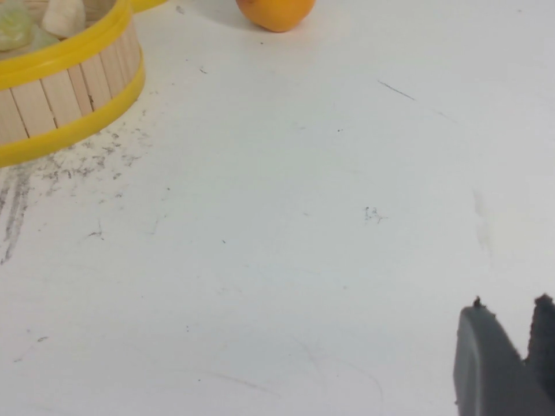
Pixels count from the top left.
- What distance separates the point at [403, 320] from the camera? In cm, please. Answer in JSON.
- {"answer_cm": 25.8}
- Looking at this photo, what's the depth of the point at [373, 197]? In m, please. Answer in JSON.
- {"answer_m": 0.329}
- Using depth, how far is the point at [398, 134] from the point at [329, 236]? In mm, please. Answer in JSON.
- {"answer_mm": 119}
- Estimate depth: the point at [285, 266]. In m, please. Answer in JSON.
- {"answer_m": 0.288}
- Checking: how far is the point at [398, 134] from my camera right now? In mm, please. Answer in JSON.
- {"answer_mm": 380}
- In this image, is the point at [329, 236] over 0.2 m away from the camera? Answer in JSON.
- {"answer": true}
